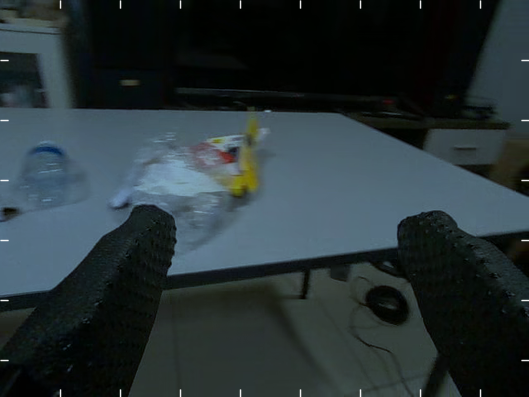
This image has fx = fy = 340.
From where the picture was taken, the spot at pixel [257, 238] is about thirty-six centimetres away.
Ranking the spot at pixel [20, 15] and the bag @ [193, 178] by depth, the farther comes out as the spot at pixel [20, 15].
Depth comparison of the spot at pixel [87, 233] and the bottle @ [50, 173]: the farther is the bottle @ [50, 173].
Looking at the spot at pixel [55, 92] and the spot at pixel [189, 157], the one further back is the spot at pixel [55, 92].
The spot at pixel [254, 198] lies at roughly forty-four centimetres from the camera.
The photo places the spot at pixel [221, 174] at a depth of forty centimetres.
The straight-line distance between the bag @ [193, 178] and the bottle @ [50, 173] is eighteen centimetres.
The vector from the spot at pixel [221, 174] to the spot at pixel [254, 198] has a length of six centimetres.
